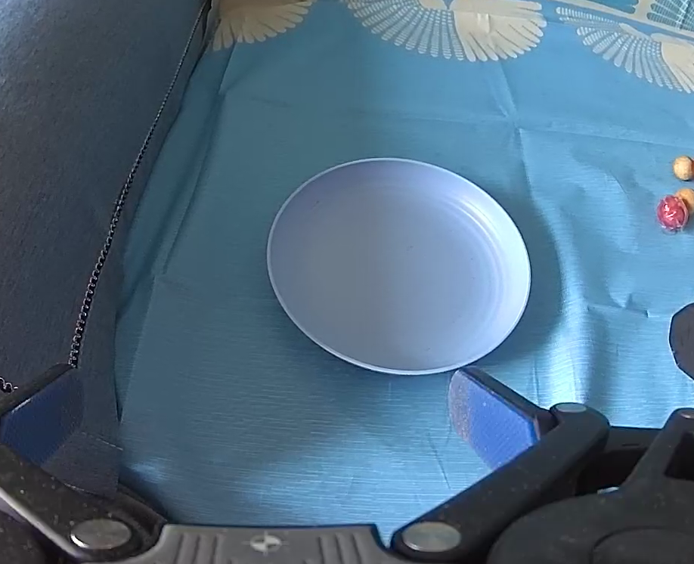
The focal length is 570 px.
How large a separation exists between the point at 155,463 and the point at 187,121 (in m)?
0.325

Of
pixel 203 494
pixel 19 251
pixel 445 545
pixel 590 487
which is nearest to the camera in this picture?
pixel 445 545

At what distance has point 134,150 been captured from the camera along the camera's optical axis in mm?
421

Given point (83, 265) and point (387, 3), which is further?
point (387, 3)

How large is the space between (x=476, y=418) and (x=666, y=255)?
416 millimetres

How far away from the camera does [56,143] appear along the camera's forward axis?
32.2 centimetres

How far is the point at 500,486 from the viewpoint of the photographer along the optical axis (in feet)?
0.251

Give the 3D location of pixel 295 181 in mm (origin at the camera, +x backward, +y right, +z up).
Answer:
(-466, -43, 85)

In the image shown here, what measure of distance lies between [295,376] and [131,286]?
0.138 meters

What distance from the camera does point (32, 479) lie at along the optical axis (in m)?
0.068

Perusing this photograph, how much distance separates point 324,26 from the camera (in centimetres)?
61.2

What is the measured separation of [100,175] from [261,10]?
36.8 centimetres

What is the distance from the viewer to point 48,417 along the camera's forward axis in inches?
4.20

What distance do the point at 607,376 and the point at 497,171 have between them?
215 millimetres

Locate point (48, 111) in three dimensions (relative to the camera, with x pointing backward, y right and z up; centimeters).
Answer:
(-32.1, -19.5, 11.1)

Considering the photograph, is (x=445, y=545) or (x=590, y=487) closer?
(x=445, y=545)

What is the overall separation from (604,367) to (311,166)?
0.292 meters

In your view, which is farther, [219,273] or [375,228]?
[375,228]

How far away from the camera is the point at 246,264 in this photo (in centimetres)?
40.9

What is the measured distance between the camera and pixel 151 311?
1.230 ft

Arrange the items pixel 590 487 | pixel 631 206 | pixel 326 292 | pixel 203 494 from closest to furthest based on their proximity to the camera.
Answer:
pixel 590 487
pixel 203 494
pixel 326 292
pixel 631 206

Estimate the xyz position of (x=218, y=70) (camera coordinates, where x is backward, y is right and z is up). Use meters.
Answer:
(-0.557, -0.133, 0.224)

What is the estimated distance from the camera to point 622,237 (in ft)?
1.509
